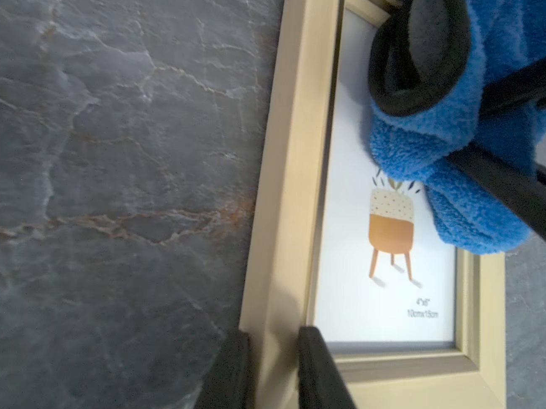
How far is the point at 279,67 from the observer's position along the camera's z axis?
10.8cm

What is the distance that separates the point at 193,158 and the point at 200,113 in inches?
0.67

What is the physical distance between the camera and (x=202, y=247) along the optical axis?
0.345ft

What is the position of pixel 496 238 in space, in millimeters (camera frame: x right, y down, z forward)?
(89, 12, 117)

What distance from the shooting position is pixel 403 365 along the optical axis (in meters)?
0.127

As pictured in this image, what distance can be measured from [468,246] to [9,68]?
0.610 ft

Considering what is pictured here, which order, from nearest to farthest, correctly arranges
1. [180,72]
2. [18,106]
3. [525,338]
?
[18,106] < [180,72] < [525,338]

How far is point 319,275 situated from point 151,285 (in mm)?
61

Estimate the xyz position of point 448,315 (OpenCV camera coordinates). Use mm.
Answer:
(89, 52, 149)

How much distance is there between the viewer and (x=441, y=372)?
0.438 feet

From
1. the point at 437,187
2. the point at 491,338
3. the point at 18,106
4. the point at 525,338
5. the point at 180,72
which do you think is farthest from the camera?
the point at 525,338

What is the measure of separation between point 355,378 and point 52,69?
5.85 inches

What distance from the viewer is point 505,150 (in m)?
0.103

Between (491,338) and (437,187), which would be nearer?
(437,187)

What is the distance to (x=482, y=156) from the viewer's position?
0.341 feet

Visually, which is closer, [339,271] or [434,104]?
[434,104]

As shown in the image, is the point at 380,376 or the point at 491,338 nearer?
the point at 380,376

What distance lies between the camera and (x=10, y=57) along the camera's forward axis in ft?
0.262

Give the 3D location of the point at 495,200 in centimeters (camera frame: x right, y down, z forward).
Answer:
(8.4, -0.2, 11.0)

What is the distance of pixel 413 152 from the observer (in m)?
0.117

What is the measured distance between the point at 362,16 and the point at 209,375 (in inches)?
5.70

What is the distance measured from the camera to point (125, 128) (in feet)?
0.309

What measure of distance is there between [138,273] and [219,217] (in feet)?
0.109
